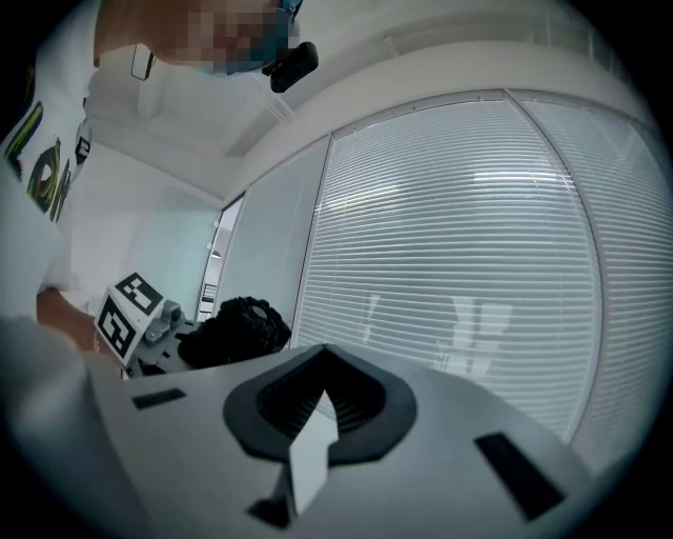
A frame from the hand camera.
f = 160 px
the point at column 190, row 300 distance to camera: 1.84 m
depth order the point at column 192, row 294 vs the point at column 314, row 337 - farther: the point at column 192, row 294
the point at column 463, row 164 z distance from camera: 0.46 m
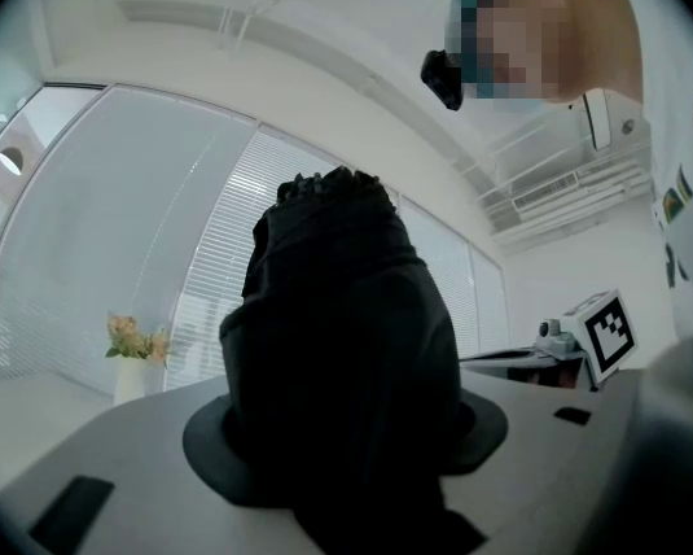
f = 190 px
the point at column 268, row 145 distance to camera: 0.98 m
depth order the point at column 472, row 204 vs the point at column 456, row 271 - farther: the point at column 472, row 204
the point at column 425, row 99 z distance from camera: 1.52 m
